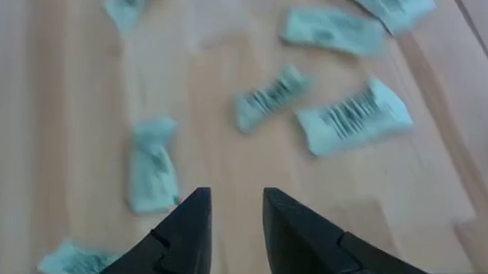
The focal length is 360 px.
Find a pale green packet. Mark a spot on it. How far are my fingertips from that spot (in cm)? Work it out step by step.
Where the fingertips would meet: pixel (245, 207), depth ~ 10.9 cm
Pale green packet: pixel (342, 125), depth ~ 20.4 cm
Ahead = object depth - fingertip depth = 20.4 - 10.9 = 9.5 cm
Right of the fingertips ~ 6.5 cm
Down from the fingertips ~ -3.0 cm
Distance = sqrt(ahead**2 + right**2 + down**2) = sqrt(9.5**2 + 6.5**2 + (-3.0)**2) = 11.9 cm
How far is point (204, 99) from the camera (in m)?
0.231
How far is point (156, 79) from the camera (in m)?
0.243
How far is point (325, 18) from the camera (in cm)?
23.3
